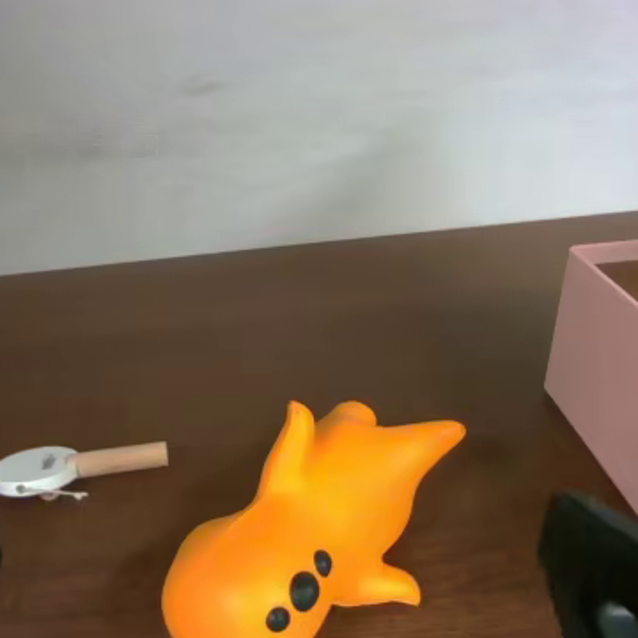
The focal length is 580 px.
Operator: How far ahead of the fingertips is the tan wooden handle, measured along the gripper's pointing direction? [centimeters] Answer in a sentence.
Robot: For the fingertips to be even with the tan wooden handle, the arm must advance 19.9 cm.
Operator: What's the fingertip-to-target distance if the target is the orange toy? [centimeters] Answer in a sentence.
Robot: The gap from the gripper tips to the orange toy is around 13.1 cm.
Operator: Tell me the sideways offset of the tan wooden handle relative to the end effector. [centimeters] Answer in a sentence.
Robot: Seen from the wrist camera, the tan wooden handle is offset from the fingertips by 8.1 cm left.
